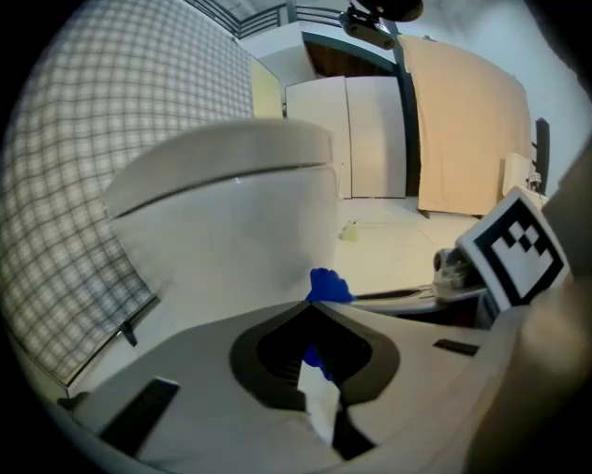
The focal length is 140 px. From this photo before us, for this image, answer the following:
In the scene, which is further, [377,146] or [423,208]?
[377,146]

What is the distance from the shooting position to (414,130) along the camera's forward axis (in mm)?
1156

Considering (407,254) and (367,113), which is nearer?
(407,254)

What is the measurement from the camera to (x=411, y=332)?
5.0 centimetres

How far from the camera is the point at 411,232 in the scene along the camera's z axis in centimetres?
77.4

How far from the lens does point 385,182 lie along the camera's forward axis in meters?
1.559

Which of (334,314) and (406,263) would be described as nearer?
(334,314)

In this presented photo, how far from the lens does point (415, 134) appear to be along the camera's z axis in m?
1.172

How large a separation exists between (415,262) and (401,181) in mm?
1484

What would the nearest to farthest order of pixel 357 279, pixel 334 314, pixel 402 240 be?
pixel 334 314 < pixel 357 279 < pixel 402 240

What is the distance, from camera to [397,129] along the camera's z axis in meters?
1.252

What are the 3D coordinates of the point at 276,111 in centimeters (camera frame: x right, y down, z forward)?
(-24.8, -149.8, 135.0)

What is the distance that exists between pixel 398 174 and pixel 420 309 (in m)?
2.038

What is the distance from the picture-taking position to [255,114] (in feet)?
3.390

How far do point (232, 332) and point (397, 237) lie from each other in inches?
37.87

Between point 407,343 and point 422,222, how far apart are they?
1258 mm

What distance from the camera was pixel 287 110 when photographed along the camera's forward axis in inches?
61.16

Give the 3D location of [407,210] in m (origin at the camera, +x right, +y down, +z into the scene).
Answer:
(1.060, -0.256, 1.112)

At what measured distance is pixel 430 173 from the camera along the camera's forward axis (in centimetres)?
84.1

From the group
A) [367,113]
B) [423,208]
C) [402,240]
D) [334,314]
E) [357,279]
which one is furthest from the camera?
[367,113]

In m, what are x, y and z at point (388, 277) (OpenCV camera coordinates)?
(0.383, 0.172, 0.512)

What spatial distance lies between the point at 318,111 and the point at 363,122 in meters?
0.613

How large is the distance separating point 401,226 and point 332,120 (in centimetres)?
159.0
